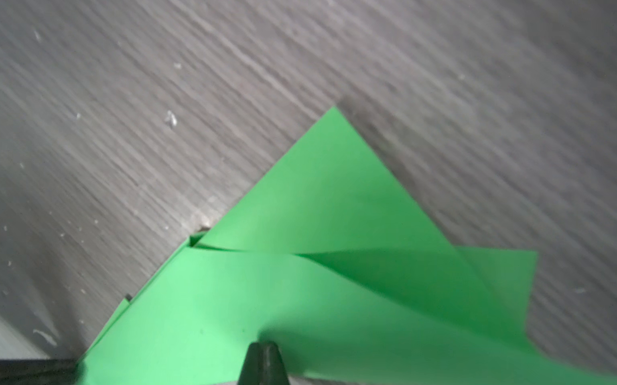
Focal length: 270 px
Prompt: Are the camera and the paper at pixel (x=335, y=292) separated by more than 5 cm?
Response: yes

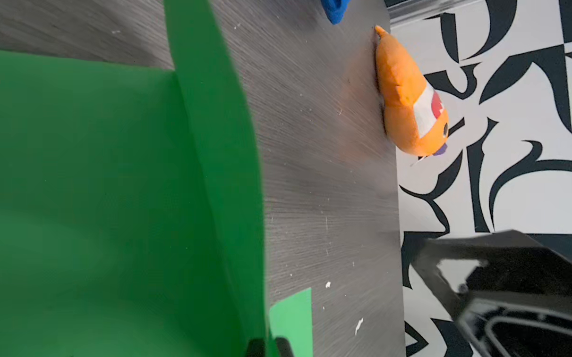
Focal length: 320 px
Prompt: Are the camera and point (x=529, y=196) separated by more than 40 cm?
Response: yes

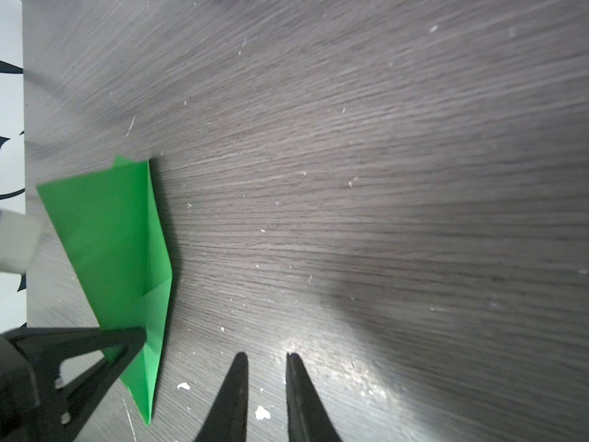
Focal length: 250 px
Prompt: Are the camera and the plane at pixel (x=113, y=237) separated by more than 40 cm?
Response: no

